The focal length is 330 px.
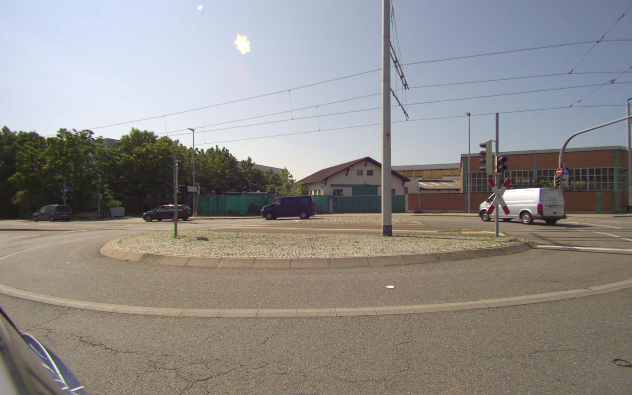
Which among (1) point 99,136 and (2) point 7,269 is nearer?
(2) point 7,269

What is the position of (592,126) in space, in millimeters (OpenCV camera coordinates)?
(19856, -4811, 23143)

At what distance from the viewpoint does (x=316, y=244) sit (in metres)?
8.80

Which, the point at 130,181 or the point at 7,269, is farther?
the point at 130,181

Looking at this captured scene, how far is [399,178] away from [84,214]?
1665 inches

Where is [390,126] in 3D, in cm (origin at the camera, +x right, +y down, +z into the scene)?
(287, -248, 1192)

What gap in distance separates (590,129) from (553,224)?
11639mm

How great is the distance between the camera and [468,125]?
30800mm

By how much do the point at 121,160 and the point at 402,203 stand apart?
36399 mm

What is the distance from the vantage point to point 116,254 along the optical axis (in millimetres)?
8192

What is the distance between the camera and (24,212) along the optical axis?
145 ft

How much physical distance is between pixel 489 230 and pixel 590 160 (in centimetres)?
2243

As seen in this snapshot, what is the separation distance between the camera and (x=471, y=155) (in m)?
32.8

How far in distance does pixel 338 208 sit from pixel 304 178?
94.5ft

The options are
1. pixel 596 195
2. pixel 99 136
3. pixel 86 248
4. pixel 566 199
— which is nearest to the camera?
pixel 86 248

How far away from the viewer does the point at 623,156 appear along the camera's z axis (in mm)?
28859

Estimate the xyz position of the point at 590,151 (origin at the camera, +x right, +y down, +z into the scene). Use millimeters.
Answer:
(24835, -3841, 29159)

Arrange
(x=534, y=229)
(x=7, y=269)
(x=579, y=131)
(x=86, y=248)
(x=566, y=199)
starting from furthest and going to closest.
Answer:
(x=579, y=131) > (x=566, y=199) > (x=534, y=229) > (x=86, y=248) > (x=7, y=269)

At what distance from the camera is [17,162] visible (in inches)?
1900

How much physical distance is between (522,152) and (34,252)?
118ft

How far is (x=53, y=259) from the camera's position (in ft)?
27.3

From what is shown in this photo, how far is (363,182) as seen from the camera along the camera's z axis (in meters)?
47.6

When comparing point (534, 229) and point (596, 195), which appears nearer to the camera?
point (534, 229)
